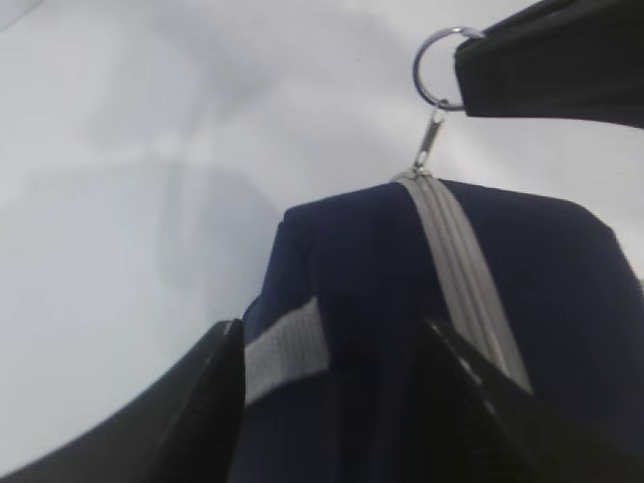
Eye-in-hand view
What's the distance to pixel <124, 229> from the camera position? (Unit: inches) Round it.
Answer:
Roughly 14 in.
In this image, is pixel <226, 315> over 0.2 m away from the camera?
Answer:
yep
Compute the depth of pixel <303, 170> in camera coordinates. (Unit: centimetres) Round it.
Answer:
That's 37 cm.
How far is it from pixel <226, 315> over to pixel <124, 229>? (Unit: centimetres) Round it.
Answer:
That's roughly 10 cm.
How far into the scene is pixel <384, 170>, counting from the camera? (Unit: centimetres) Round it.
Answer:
I'd estimate 38 cm.
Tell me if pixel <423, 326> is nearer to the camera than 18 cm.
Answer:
yep
